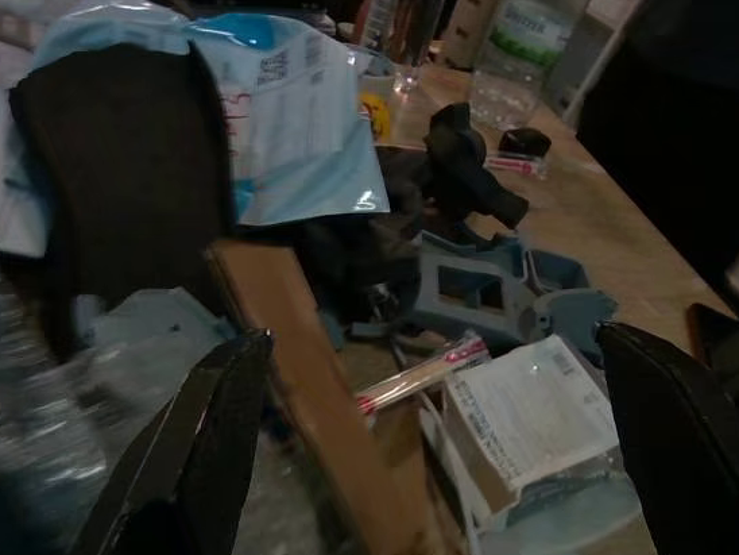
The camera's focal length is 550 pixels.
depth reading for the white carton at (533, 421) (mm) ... 215
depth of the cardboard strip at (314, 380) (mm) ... 192
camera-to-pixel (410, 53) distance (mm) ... 585
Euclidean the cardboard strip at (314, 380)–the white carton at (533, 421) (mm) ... 90
